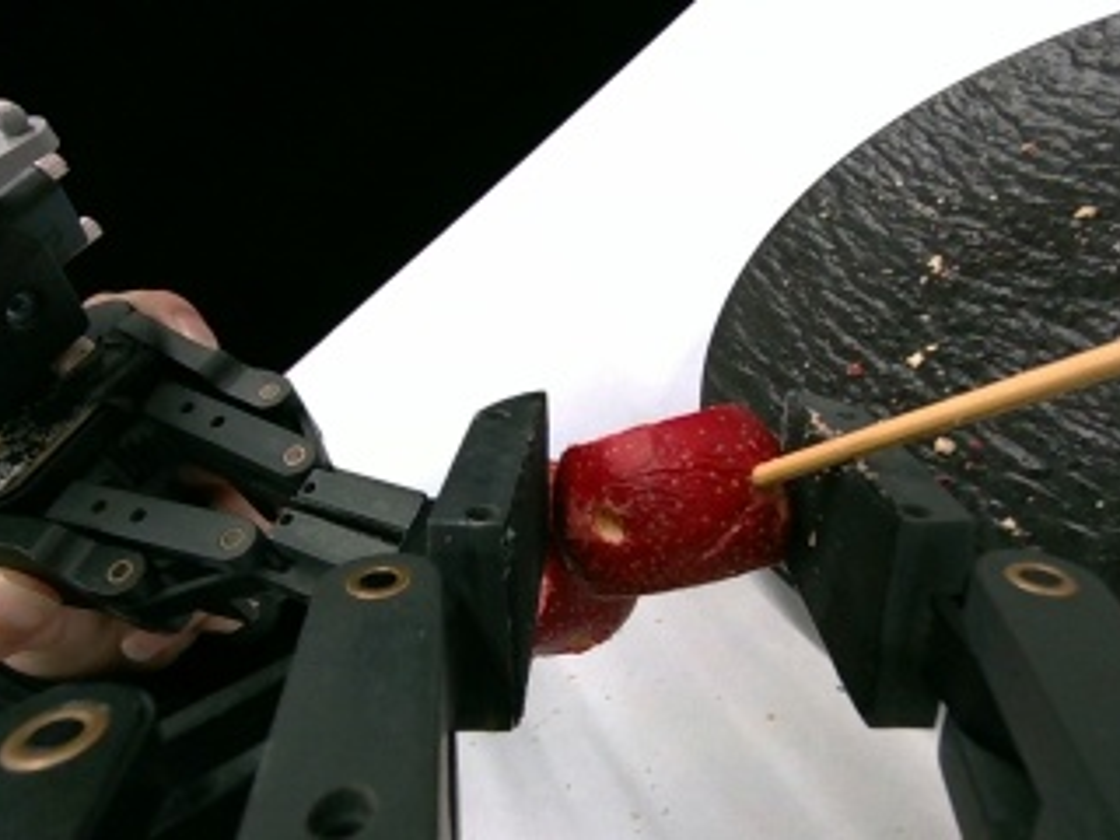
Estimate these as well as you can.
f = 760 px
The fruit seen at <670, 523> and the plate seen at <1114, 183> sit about 18.6 cm from each other.
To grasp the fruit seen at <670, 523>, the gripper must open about 2.4 cm.
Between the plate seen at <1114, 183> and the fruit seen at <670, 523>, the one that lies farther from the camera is the plate.
